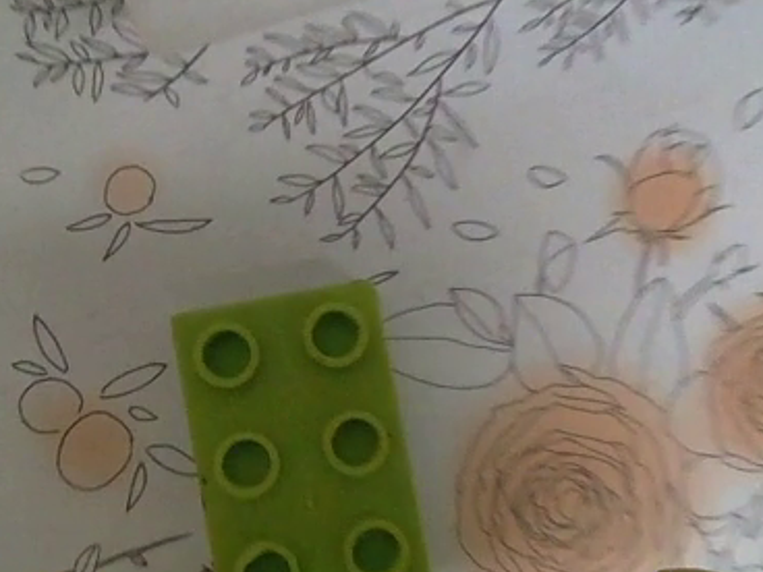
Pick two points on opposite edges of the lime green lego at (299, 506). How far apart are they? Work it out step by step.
Real size ≈ 3.0 cm
Endpoints: (208, 524), (412, 486)
Size in the image = √((412 - 208)² + (524 - 486)²) = 208 px
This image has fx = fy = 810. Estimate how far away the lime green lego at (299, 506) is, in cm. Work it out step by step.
Depth = focal length · real size / size in the image = 810 · 3.0 / 208 = 11.7 cm
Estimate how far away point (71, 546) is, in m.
0.127
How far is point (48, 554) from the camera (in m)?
0.126
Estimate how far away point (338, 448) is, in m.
0.120
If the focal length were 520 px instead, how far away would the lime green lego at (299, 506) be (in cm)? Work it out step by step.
Depth = focal length · real size / size in the image = 520 · 3.0 / 208 = 7.5 cm
